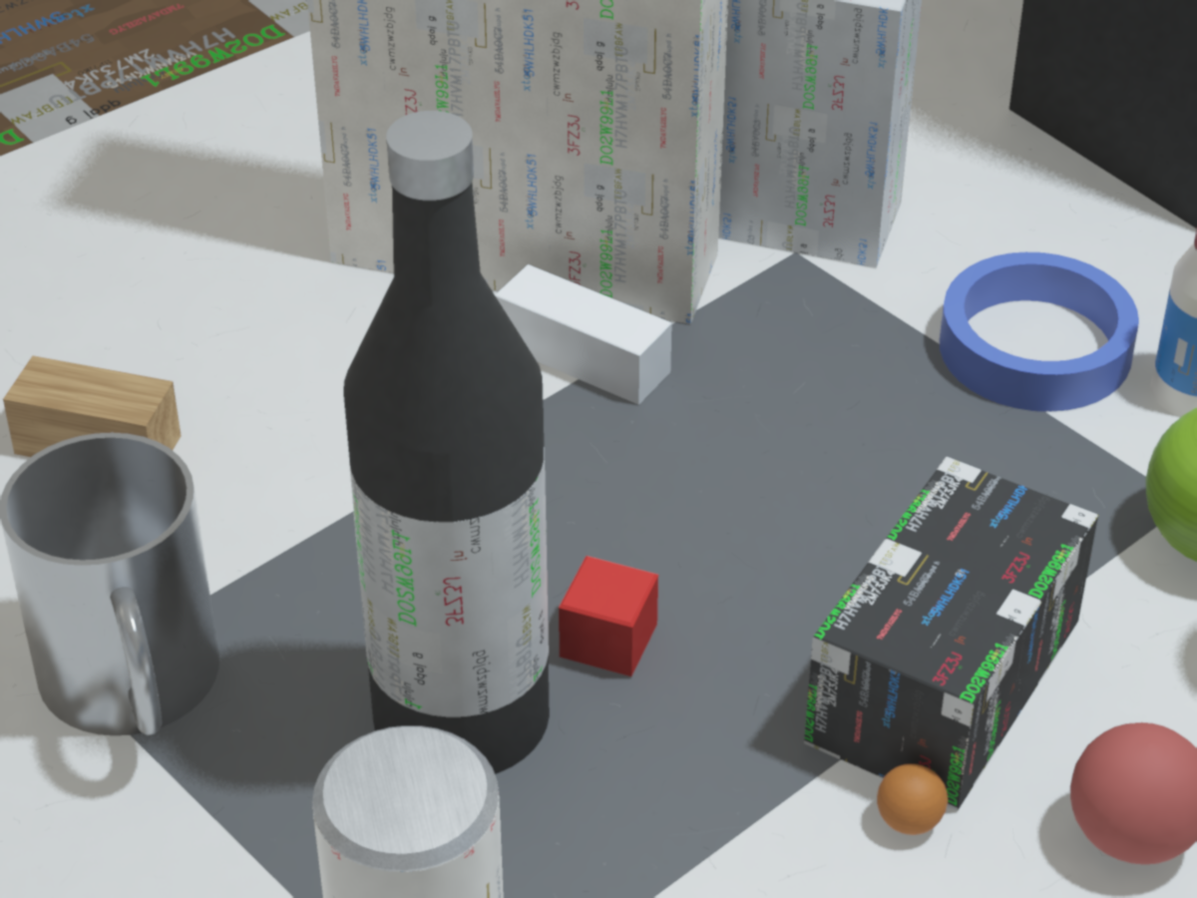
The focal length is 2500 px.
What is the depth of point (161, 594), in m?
1.023
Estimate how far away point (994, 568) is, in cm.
104.6
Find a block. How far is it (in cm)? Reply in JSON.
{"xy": [87, 405], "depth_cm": 117.1}
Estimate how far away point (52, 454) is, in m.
1.049
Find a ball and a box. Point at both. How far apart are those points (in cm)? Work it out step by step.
Ball: at (1137, 793), depth ≈ 97.9 cm
Box: at (949, 628), depth ≈ 102.0 cm
Offset across the image ≈ 9.2 cm
Depth offset = 102.0 − 97.9 = 4.1 cm
Total distance = √(offset across the image² + depth offset²) = √(9.2² + 4.1²) = 10.1 cm
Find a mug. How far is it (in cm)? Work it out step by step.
Location: (117, 602)
Opposite edges: (85, 435), (135, 733)
Apparent size = √((135 − 85)² + (733 − 435)²) = 302 px
Real size ≈ 12.8 cm
Depth = focal length × real size ÷ apparent size = 2500 × 12.8 ÷ 302 = 106.0 cm
